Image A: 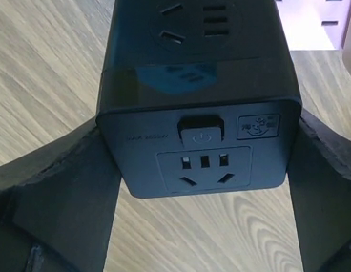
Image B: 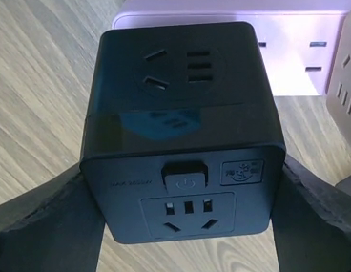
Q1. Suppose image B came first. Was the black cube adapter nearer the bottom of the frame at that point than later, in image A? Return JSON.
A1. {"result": "yes"}

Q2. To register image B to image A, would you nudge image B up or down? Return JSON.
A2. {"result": "up"}

